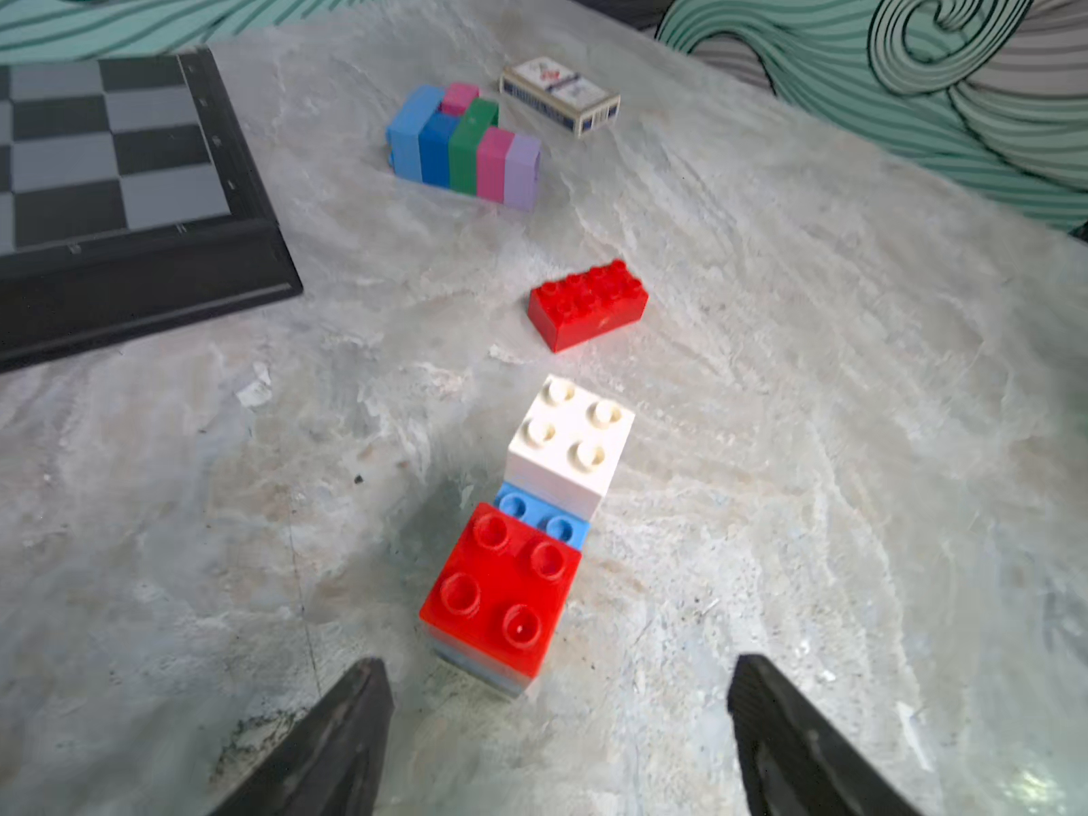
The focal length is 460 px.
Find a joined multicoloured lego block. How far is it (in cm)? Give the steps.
Location: (450, 148)
Endpoints: (393, 120), (540, 158)
Apparent span = √((540 − 393)² + (158 − 120)²) = 152 px
True span ≈ 10.1 cm
Distance from the camera = focal length × true span ÷ apparent span = 460 × 10.1 ÷ 152 = 30.6 cm
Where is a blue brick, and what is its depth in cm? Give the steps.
Location: (518, 503)
Endpoints: (497, 493), (585, 537)
Apparent span = √((585 − 497)² + (537 − 493)²) = 98 px
True span ≈ 3.1 cm
Distance from the camera = focal length × true span ÷ apparent span = 460 × 3.1 ÷ 98 = 14.6 cm
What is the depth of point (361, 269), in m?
0.275
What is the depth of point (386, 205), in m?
0.309
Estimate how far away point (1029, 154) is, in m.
0.461
